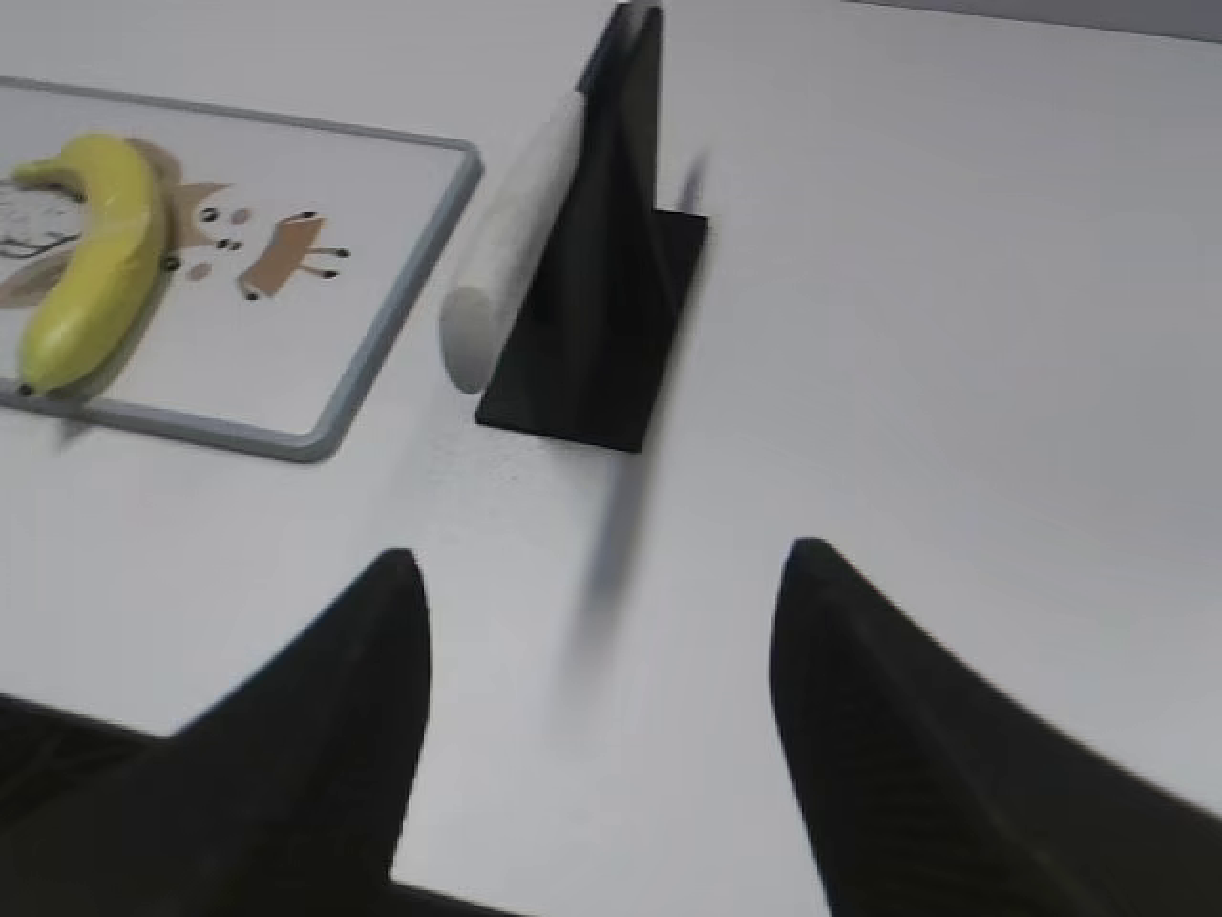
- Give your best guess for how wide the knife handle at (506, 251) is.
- 2.2 centimeters wide.
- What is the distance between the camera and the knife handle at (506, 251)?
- Somewhere near 27.5 centimeters.
